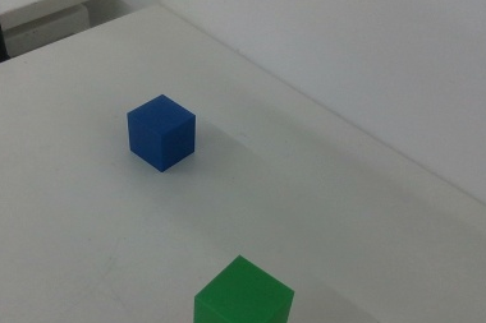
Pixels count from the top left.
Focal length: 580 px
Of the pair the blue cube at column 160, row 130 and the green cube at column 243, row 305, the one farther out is the blue cube.
